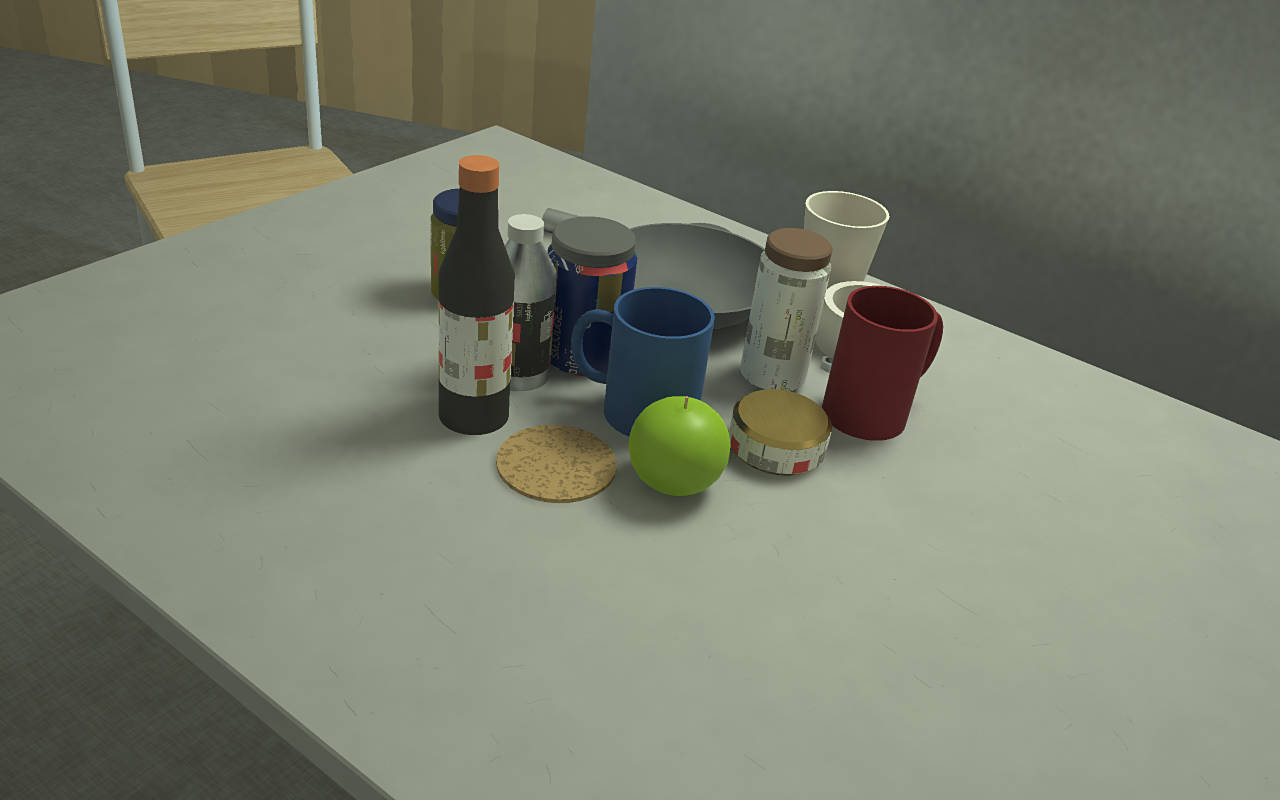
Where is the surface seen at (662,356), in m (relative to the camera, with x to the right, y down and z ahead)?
(0.018, -0.035, 0.894)

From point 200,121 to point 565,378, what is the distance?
3.158m

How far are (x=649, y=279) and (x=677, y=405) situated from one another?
334mm

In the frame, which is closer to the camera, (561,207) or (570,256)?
(570,256)

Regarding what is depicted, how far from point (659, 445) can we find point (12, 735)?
4.538ft

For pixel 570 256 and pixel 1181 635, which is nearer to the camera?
pixel 1181 635

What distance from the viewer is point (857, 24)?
1.356 m

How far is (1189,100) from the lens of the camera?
117.0cm

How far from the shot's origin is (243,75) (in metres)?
3.918

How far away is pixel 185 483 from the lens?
840 millimetres

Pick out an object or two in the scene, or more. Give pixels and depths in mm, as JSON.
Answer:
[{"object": "coaster", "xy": [556, 463], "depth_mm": 900}, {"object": "mug", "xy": [880, 361], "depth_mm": 933}]

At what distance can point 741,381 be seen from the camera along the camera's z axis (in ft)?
3.400

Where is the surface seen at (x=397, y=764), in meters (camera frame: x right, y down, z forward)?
(-0.144, 0.217, 0.655)

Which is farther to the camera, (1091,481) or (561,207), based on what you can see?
(561,207)

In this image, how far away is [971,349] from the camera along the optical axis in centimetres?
113.0

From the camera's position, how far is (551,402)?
97.7cm

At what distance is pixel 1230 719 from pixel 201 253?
39.50 inches

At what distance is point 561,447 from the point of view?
0.918m
